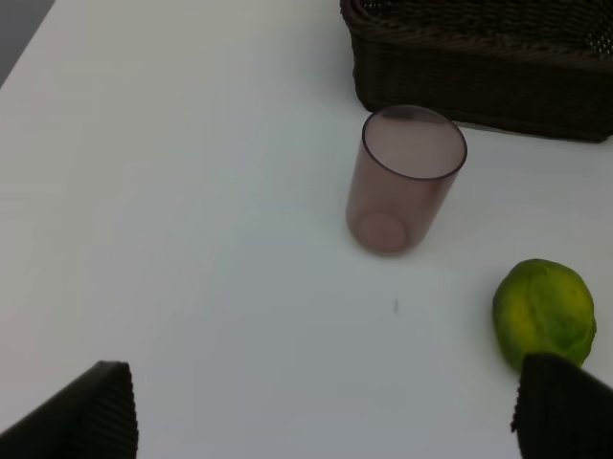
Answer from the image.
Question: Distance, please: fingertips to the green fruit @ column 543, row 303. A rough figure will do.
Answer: Roughly 277 mm.

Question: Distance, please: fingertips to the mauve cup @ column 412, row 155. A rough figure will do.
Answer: Roughly 302 mm.

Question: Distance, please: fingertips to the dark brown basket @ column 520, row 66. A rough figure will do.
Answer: Roughly 404 mm.

